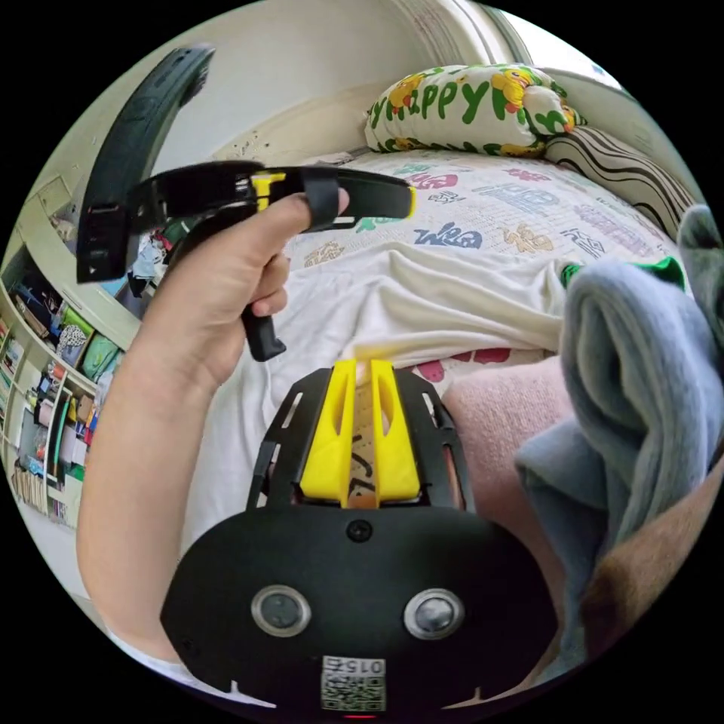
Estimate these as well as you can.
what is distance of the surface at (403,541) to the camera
Looks like 4.1cm.

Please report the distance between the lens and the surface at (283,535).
The depth is 4.1cm.

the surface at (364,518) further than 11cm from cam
Nope.

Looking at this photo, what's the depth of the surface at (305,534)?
Its depth is about 4.2cm.

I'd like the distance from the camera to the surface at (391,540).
The surface at (391,540) sits about 4.1cm away.

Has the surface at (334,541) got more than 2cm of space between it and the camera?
Yep.

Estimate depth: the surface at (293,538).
Close to 4.1cm.

